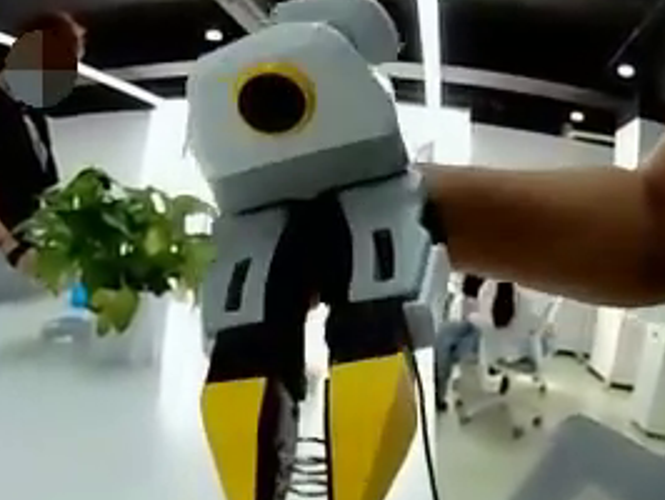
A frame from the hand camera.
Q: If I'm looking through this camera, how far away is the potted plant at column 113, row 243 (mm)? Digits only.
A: 797
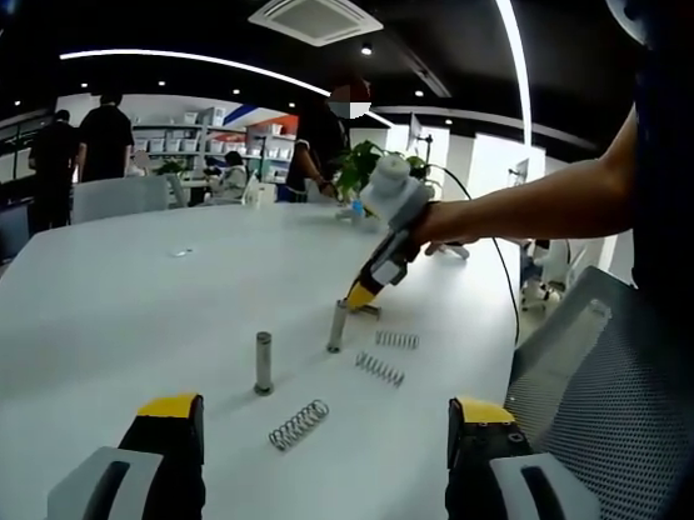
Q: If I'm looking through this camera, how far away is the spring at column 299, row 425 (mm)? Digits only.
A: 174
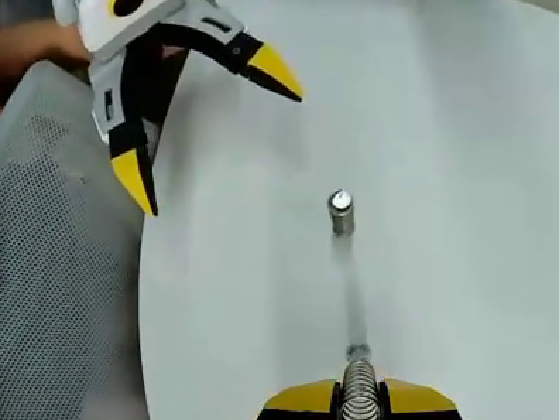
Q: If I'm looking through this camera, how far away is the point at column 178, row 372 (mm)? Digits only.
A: 213
